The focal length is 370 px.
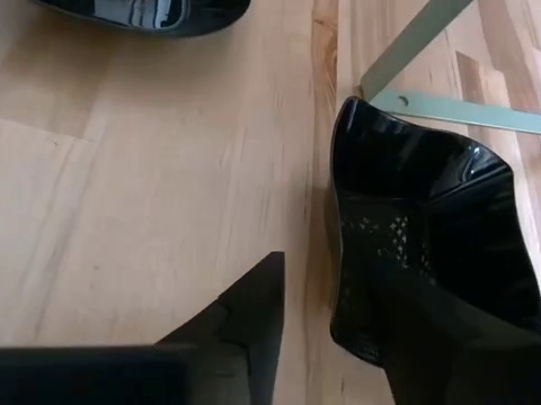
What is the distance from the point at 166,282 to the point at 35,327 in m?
0.035

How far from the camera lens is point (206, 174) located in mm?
134

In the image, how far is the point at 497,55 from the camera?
24.4cm

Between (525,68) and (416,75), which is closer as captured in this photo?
(416,75)

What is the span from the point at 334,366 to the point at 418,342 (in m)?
0.065

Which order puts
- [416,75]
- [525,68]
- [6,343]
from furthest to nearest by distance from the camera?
[525,68]
[416,75]
[6,343]

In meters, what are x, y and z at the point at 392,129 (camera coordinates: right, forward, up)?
(0.043, 0.127, 0.026)

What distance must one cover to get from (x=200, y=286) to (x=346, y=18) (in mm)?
161

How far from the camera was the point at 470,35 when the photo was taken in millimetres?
239

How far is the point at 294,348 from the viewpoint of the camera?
123mm

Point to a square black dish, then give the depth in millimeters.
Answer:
(435, 225), 135 millimeters

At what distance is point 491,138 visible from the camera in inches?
8.14

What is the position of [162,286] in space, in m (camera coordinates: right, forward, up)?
(-0.033, 0.115, -0.026)

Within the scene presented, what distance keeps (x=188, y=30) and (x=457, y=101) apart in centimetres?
15.9

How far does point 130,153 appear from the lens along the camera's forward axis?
12.6cm

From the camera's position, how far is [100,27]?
13.8cm

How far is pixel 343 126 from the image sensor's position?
0.412 ft

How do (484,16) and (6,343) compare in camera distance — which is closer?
(6,343)
